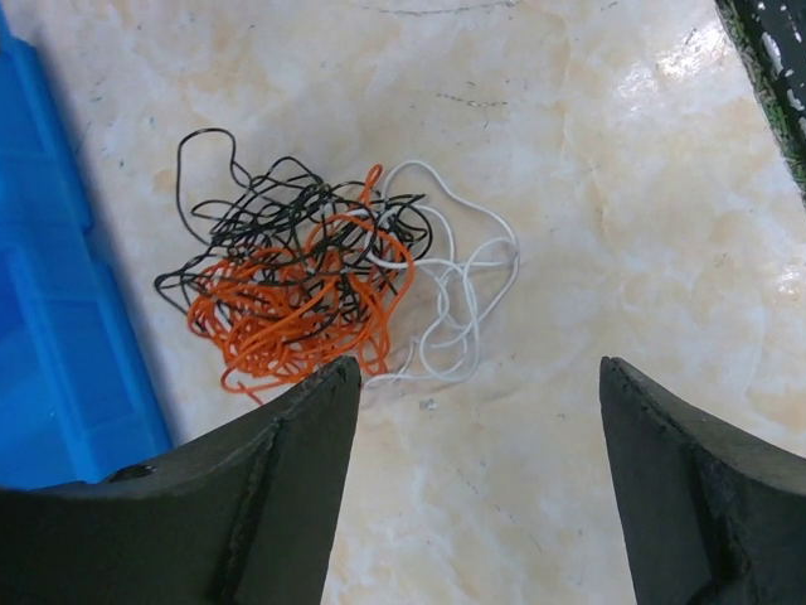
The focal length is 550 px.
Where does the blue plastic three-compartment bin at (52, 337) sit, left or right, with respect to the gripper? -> left
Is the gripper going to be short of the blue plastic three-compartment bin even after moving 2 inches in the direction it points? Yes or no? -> yes
